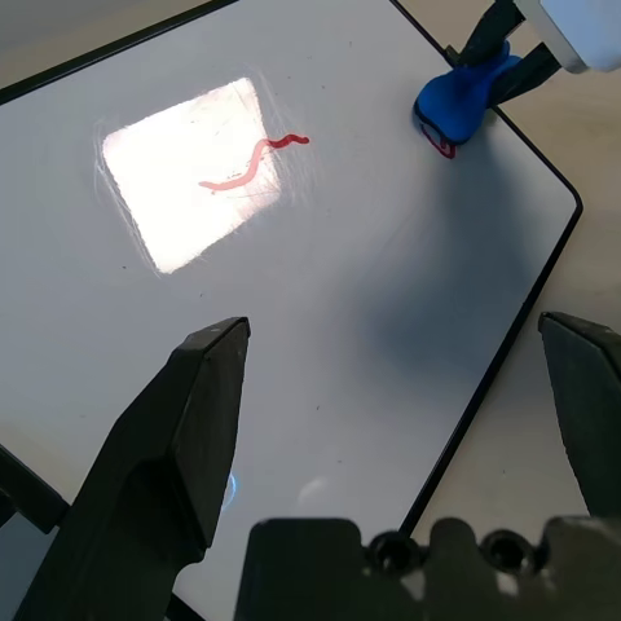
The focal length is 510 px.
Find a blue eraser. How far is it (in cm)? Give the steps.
Pixel: (453, 102)
Opposite edges: (434, 128), (493, 57)
Apparent size = √((493 - 434)² + (128 - 57)²) = 92 px
True size ≈ 5.0 cm
Depth = focal length · true size / apparent size = 510 · 5.0 / 92 = 27.7 cm
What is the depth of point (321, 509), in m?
0.17
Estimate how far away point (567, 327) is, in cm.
10.4
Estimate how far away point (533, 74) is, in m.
0.26
